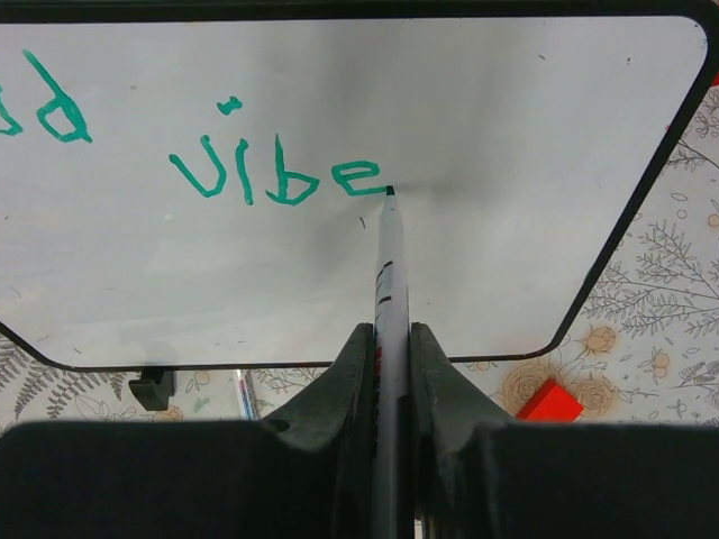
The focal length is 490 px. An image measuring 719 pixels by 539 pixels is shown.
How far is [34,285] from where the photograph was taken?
0.229 meters

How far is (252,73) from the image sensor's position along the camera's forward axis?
0.459 feet

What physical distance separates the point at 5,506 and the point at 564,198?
181 millimetres

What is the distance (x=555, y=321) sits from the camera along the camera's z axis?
0.252 m

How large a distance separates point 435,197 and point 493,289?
71 millimetres

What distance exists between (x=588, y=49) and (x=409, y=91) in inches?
2.01

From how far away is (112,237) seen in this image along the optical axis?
0.201 m

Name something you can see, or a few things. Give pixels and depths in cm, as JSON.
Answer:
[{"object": "white marker", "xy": [391, 263], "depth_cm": 15.1}]

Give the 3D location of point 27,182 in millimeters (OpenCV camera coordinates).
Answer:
(-115, -30, 177)

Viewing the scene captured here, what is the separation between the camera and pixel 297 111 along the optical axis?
5.91 inches

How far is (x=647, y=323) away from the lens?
12.00 inches

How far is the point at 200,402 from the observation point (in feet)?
1.052

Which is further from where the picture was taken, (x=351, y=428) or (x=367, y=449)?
(x=367, y=449)

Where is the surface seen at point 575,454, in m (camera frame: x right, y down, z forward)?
(0.014, 0.012, 0.031)

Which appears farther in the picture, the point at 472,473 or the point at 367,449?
the point at 367,449

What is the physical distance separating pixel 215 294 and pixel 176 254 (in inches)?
1.27

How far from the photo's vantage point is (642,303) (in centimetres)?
30.4

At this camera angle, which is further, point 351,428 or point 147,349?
point 147,349
